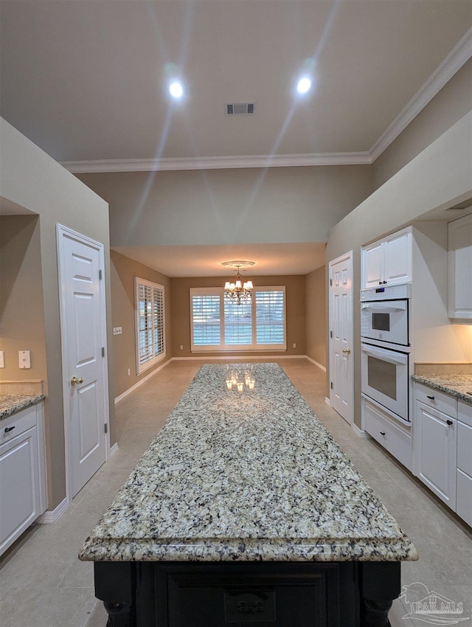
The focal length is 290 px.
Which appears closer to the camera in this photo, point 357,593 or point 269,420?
point 357,593

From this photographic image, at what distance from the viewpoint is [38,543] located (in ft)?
6.36

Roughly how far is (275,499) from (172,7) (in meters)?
2.99

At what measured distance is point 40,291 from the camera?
6.72 feet

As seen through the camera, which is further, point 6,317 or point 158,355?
point 158,355

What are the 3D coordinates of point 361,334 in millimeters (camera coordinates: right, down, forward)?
(1409, 236, 3256)

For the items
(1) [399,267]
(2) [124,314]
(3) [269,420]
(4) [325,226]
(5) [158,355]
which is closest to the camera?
(3) [269,420]

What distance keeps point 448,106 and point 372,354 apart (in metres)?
2.44

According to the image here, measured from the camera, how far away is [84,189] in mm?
2641

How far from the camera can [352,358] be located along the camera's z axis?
139 inches

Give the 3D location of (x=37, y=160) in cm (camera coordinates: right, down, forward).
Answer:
(-138, -107, 202)

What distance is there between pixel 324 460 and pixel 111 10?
10.1 feet

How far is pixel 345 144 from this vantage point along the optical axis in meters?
3.86

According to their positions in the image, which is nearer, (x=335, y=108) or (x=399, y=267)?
(x=399, y=267)

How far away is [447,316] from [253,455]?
7.49 ft

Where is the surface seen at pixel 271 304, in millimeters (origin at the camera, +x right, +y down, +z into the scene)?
(1051, -271, 8539)

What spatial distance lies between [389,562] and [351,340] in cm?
307

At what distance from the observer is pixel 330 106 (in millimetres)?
3064

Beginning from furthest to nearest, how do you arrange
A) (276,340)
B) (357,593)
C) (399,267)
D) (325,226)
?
1. (276,340)
2. (325,226)
3. (399,267)
4. (357,593)

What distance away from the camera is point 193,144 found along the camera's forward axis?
12.3ft

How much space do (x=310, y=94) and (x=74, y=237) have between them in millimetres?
2625

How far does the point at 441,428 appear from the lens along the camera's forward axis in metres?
2.13

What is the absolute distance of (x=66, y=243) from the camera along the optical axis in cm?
232
